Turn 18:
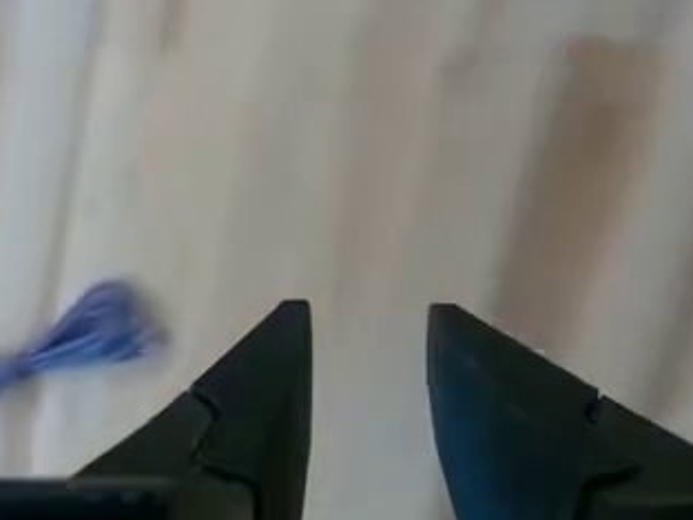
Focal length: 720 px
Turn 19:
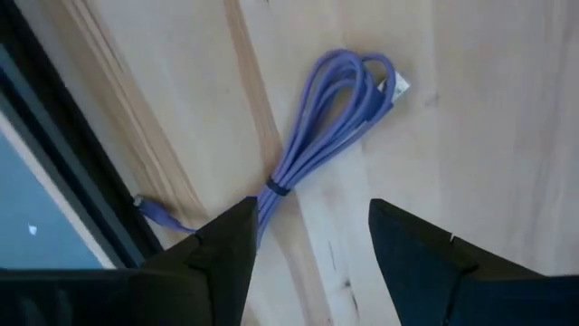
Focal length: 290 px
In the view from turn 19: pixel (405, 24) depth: 138 mm
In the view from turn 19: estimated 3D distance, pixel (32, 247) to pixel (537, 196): 323 mm
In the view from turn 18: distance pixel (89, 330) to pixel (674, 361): 280 mm
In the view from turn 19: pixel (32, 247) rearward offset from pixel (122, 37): 49 mm
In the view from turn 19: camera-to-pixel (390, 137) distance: 163 mm
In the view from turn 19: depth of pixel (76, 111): 149 mm
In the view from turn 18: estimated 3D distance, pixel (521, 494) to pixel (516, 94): 256 mm
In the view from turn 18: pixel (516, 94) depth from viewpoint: 305 mm
